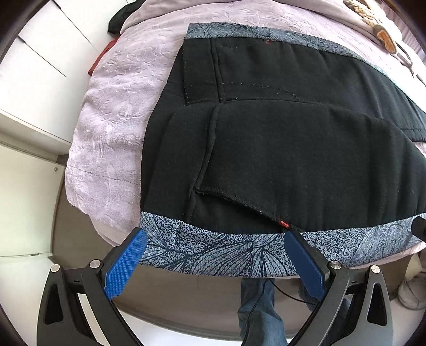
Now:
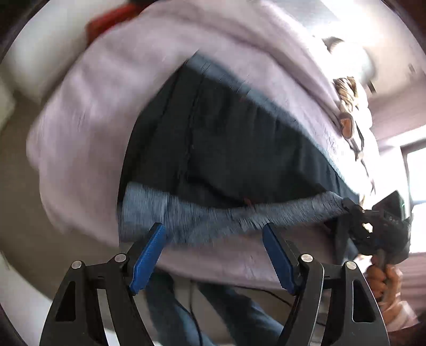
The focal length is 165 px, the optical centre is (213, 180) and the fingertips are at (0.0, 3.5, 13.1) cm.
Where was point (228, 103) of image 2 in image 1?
[254, 51]
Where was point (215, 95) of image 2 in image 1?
[234, 49]
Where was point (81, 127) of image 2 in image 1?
[102, 147]
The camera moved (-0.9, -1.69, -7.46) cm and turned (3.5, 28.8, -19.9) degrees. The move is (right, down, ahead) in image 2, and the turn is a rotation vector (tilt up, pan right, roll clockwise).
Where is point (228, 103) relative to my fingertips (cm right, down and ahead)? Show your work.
Match in image 1: (254, 51)
Lens distortion: too large to triangulate
Estimated depth ≈ 28.8 cm
Right of the camera ≈ 2.9 cm
Down from the camera ≈ -14.7 cm
Offset = (right, down, depth) - fingertips = (2.9, -14.7, 28.8) - (0.0, 3.5, 13.1) = (2.9, -18.2, 15.7) cm
If I closed now, would that point be between the fingertips? no
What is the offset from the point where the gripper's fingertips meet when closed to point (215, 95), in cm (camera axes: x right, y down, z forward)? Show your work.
Match in image 1: (234, 49)
Lens distortion: too large to triangulate
Estimated depth ≈ 27.9 cm
Right of the camera ≈ 0.4 cm
Down from the camera ≈ -15.7 cm
Offset = (right, down, depth) - fingertips = (0.4, -15.7, 27.9) - (0.0, 3.5, 13.1) = (0.4, -19.2, 14.8) cm
If I closed now, would that point be between the fingertips? no
